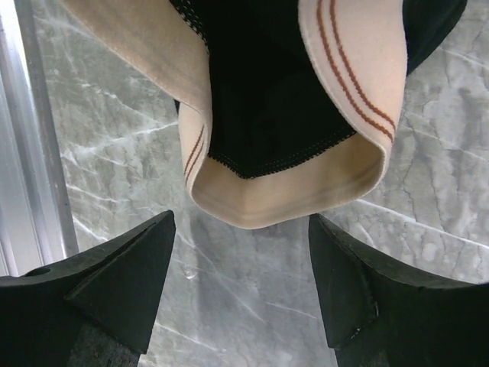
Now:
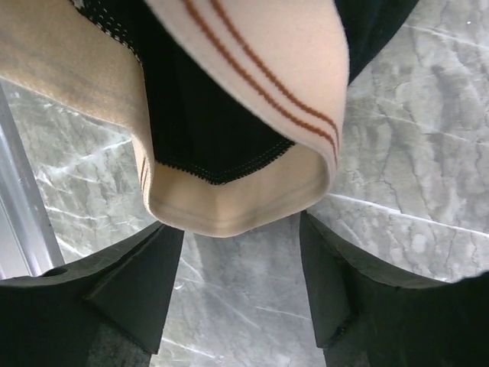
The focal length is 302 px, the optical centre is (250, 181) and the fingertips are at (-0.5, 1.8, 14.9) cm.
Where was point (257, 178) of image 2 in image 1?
[288, 176]
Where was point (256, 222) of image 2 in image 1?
[283, 216]
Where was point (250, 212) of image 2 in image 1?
[279, 206]
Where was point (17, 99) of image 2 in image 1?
[55, 75]
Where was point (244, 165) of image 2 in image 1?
[275, 162]
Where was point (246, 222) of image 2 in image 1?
[273, 216]
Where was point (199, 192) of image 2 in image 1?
[230, 183]
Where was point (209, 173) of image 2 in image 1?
[239, 166]
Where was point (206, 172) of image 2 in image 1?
[237, 165]
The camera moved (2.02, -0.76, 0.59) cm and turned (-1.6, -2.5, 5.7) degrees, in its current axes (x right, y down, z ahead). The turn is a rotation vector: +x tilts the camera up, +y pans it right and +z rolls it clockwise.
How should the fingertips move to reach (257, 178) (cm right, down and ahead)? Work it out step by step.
In image 1: (288, 176)
Lens distortion: small
With the camera's turn undone = (288, 176) rotated by (1.6, 2.5, -5.7) degrees = (300, 163)
Parallax in x = 300 - 257 = 43 px
Pixels from centre = 300 - 250 = 50 px
Depth = (focal length * move right - pixels from centre * move ahead) / parallax = (302 * 2.02 - 50 * 0.59) / 43 = (610.04 - 29.5) / 43 = 580.54 / 43 = 13.5 cm
Right of the camera = (x - centre x) * depth / focal length = (257 - 250) * 13.5 / 302 = 0.3 cm
Down from the camera = (y - centre y) * depth / focal length = (178 - 181) * 13.5 / 302 = -0.1 cm
Offset = (right, down, depth) - fingertips = (0.3, -0.1, 13.5) - (-0.5, 1.8, 14.9) = (0.8, -1.9, -1.4) cm
Is that point where the fingertips would close? no
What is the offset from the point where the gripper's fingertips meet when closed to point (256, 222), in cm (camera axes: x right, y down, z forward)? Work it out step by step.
In image 1: (283, 216)
Lens distortion: small
With the camera's turn undone = (283, 216) rotated by (1.6, 2.5, -5.7) degrees = (299, 204)
Parallax in x = 299 - 256 = 43 px
Pixels from centre = 299 - 250 = 49 px
Depth = (focal length * move right - pixels from centre * move ahead) / parallax = (302 * 2.02 - 49 * 0.59) / 43 = (610.04 - 28.91) / 43 = 581.13 / 43 = 13.5 cm
Right of the camera = (x - centre x) * depth / focal length = (256 - 250) * 13.5 / 302 = 0.3 cm
Down from the camera = (y - centre y) * depth / focal length = (222 - 181) * 13.5 / 302 = 1.8 cm
Offset = (right, down, depth) - fingertips = (0.3, 1.8, 13.5) - (-0.5, 1.8, 14.9) = (0.8, 0.0, -1.4) cm
Is that point where the fingertips would close? maybe
